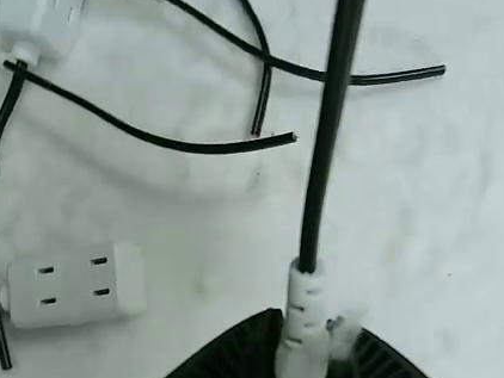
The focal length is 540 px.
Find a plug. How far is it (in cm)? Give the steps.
Position in the image: (94, 283)
Endpoints: (2, 298), (143, 275)
Size in pixels = √((143 - 2)² + (298 - 275)²) = 143 px
Actual size ≈ 5.6 cm
Depth = focal length × actual size / size in pixels = 540 × 5.6 / 143 = 21.1 cm
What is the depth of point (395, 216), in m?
0.217
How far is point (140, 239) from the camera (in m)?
0.225
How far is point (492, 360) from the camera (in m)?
0.208
